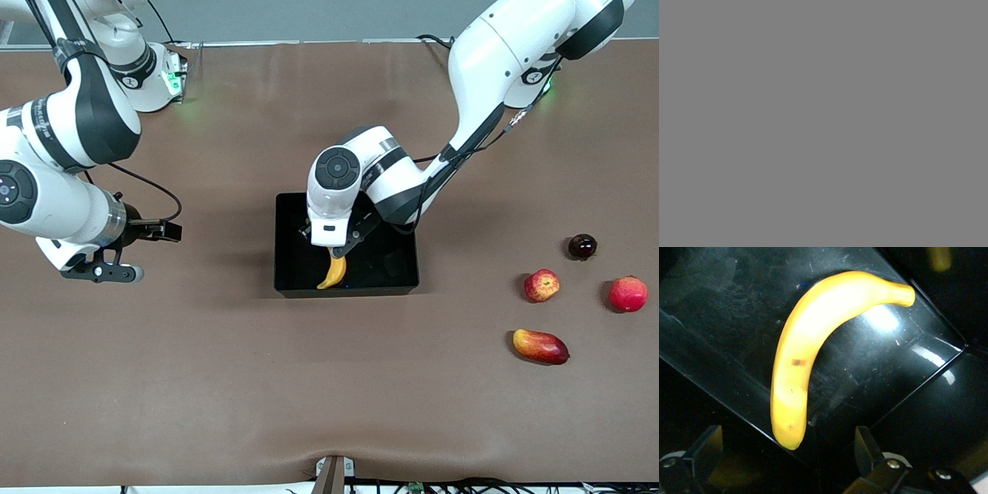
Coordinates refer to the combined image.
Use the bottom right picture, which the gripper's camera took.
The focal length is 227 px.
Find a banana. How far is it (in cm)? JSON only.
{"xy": [807, 371], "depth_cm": 19.1}
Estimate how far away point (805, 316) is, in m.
0.17
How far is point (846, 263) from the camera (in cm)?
19.7
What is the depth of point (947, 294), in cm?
17.4
